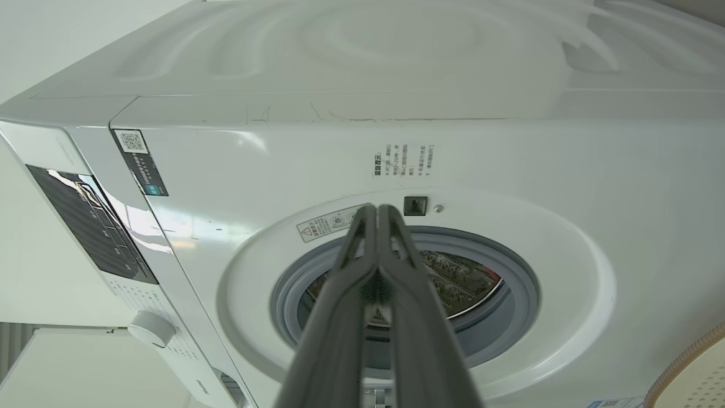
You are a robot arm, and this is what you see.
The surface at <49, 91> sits 0.321 m from the camera.
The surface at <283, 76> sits 0.343 m from the camera.
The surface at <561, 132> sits 0.266 m from the camera.
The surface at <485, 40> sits 0.434 m from the camera.
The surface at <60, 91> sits 0.321 m from the camera.
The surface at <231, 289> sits 0.426 m from the camera.
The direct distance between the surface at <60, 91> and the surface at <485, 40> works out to 0.458 m.
